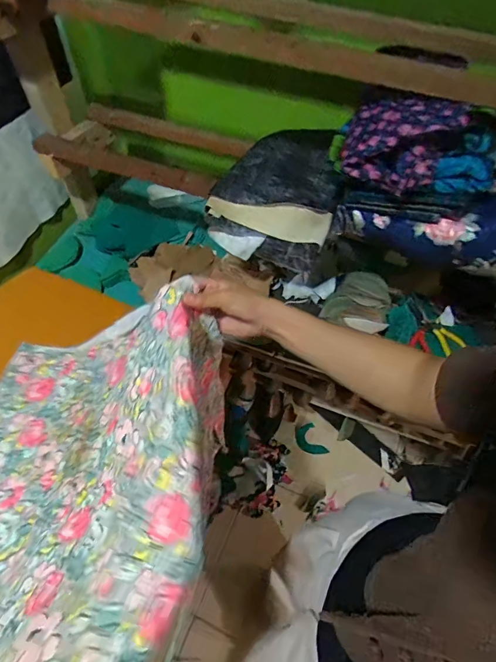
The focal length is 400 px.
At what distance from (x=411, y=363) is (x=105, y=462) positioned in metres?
0.374

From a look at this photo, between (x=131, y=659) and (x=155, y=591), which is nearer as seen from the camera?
(x=131, y=659)

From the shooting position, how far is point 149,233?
3.178ft

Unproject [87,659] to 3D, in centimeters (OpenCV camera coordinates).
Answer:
(-12.5, 25.5, 31.4)

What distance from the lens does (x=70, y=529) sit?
46.4 centimetres

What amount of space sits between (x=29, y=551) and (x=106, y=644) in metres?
0.214

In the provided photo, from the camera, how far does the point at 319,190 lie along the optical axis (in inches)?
26.73

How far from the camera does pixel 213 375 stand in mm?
609

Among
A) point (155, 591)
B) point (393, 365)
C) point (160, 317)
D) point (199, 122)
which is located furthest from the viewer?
point (199, 122)

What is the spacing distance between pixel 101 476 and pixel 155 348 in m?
0.172

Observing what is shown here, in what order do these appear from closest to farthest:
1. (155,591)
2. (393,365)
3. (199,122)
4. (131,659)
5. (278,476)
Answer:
(131,659) → (155,591) → (393,365) → (199,122) → (278,476)

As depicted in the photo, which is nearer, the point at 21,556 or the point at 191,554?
the point at 191,554

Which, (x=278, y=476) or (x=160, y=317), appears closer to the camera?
(x=160, y=317)

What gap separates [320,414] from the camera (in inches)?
51.80

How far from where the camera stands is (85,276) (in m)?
0.892

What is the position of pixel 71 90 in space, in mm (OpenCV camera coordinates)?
(-406, -552, 929)

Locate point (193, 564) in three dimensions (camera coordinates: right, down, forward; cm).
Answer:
(-4.7, 20.2, 34.9)

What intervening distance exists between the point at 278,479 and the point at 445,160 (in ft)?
3.262

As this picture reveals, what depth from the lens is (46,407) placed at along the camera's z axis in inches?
24.22

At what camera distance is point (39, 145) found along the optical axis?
77.7 cm

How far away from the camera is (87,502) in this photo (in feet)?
1.582

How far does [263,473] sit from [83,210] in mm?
884

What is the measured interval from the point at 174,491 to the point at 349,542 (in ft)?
0.712
